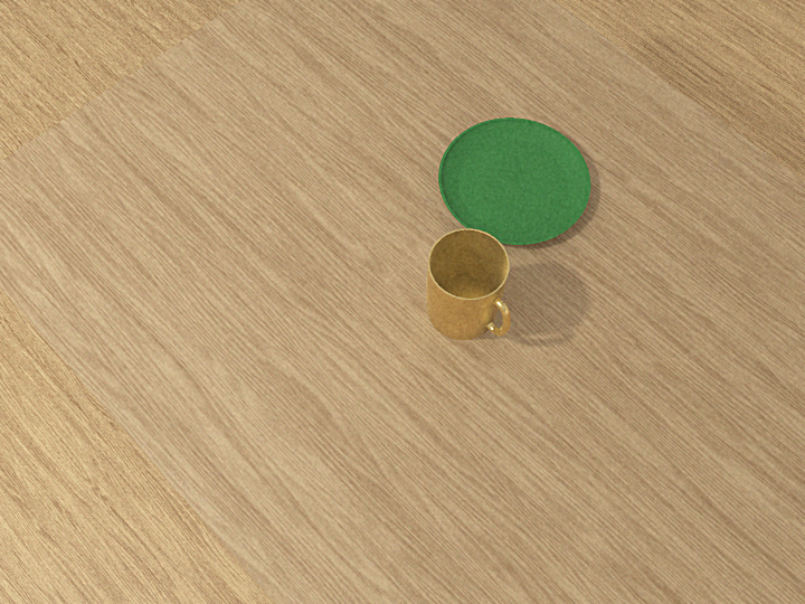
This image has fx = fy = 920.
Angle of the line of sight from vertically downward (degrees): 27
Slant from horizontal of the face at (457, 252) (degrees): 89
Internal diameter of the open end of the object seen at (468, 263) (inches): 4
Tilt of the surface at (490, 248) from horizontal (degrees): 90
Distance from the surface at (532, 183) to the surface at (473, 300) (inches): 11
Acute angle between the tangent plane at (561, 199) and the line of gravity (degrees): 88
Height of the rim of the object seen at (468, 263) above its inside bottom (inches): 4
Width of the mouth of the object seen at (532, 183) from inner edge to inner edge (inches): 8
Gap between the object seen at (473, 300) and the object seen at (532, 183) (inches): 2
